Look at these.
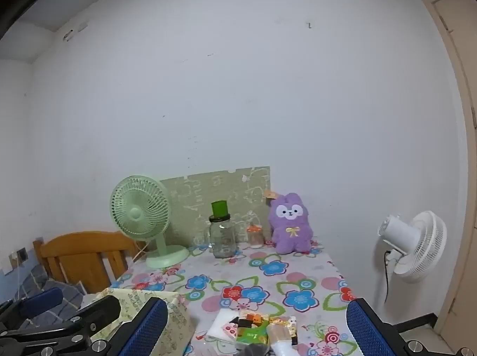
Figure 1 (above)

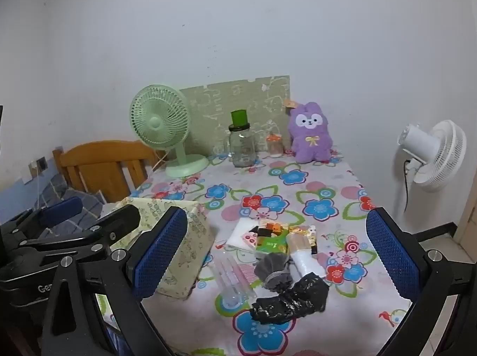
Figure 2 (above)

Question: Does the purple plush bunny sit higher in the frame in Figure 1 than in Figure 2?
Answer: no

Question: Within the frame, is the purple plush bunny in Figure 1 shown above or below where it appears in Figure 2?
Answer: below

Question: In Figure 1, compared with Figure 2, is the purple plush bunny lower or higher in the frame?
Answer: lower

